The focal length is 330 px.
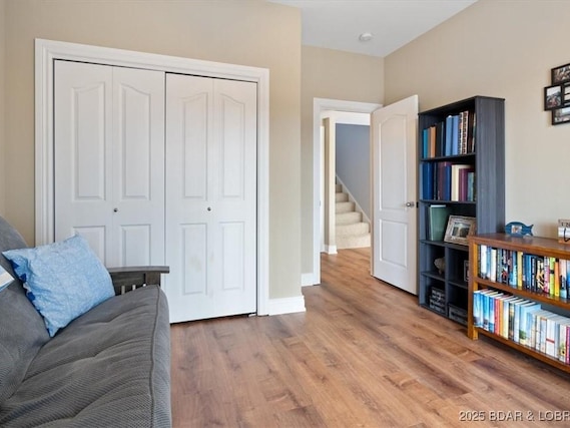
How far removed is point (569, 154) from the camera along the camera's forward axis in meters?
2.13

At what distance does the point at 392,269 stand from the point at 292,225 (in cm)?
140

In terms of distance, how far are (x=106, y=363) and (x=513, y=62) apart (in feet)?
10.2

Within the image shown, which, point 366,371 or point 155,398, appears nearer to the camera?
point 155,398

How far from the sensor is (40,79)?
211 cm

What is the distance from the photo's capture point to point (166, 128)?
2.42 m

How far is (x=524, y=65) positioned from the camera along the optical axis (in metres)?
2.39

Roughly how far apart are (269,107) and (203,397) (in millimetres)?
2088

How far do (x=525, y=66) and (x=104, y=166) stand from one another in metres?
3.09

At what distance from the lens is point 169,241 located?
2.47 m

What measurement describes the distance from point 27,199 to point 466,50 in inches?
141

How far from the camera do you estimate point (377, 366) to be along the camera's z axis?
1.91 metres

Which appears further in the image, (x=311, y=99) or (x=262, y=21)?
(x=311, y=99)

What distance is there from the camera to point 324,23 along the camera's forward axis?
3.09 meters

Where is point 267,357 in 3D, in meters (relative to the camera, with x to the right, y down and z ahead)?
(-0.11, 0.88, 2.02)

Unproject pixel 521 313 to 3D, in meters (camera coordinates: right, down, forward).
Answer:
(1.43, 0.60, 2.01)

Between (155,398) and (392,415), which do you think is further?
(392,415)

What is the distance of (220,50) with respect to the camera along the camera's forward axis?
2.53 meters

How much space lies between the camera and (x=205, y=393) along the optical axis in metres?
1.66

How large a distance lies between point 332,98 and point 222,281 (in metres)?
2.33

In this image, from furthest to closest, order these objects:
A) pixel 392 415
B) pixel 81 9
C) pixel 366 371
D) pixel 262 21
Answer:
pixel 262 21, pixel 81 9, pixel 366 371, pixel 392 415

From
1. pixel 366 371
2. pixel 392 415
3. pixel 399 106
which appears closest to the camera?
pixel 392 415

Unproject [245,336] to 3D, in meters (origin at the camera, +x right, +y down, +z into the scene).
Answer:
(-0.28, 0.87, 2.33)
